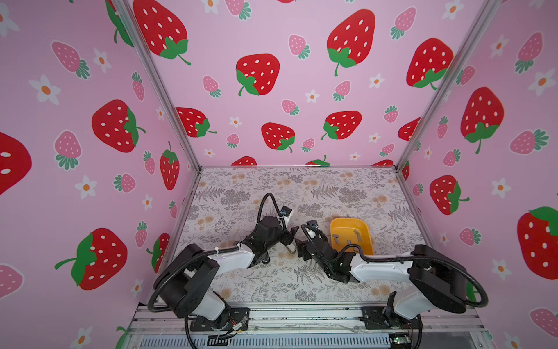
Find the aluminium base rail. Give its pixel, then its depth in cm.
(335, 326), 74.3 cm
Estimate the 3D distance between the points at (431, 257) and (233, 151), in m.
1.014
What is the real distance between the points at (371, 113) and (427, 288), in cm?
82.1
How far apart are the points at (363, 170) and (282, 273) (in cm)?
73.8
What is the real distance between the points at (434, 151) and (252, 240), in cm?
92.9
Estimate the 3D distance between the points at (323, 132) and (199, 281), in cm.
89.1
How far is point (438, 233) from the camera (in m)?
0.951
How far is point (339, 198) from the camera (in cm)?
110.5
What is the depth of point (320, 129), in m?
1.090
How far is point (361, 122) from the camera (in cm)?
105.6
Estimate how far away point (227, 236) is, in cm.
96.8
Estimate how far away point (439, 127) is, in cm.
95.8
